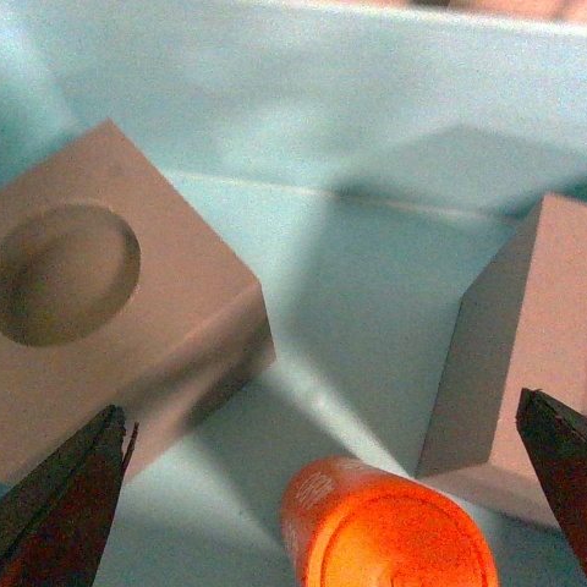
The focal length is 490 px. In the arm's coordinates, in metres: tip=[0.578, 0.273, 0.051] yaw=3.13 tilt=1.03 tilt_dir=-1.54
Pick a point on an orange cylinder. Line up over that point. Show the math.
Orange cylinder: at (390, 532)
Where the gripper would land: (297, 477)
Offset right in the picture ≈ 0.021 m
Offset up in the picture ≈ -0.021 m
Picture right, in the arm's axes = (cos(yaw), sin(yaw)) = (cos(3.13), sin(3.13)) = (-1.000, 0.012)
Picture up, in the arm's axes = (-sin(yaw), cos(yaw)) = (-0.012, -1.000)
Move = offset right × picture right + offset up × picture up = 0.021 × (-1.000, 0.012) + (-0.021) × (-0.012, -1.000) = (-0.021, 0.021) m
Goal = tip + move = (0.578, 0.273) + (-0.021, 0.021) = (0.557, 0.294) m
Length of the move = √((-0.021)² + 0.021²) = 0.030 m
Lined up to begin with (within 0.02 m)? 0.030 ≥ 0.02, so no
